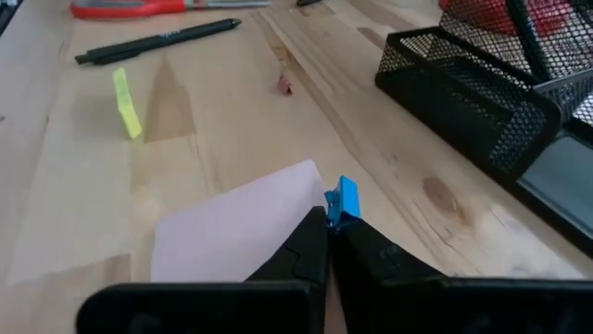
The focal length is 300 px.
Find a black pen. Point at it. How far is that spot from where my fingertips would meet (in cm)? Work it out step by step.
Where the fingertips would meet: at (331, 218), depth ≈ 10.9 cm
Black pen: at (102, 56), depth ≈ 22.5 cm
Ahead = object depth − fingertip depth = 22.5 − 10.9 = 11.6 cm
Right of the fingertips ≈ -16.2 cm
Down from the fingertips ≈ -10.3 cm
Distance = √(ahead² + right² + down²) = √(11.6² + (-16.2)² + (-10.3)²) = 22.4 cm
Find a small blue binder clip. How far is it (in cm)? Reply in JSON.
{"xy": [340, 207], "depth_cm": 10.0}
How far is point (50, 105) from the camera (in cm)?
19.1
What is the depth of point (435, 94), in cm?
19.8
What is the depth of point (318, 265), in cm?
6.4
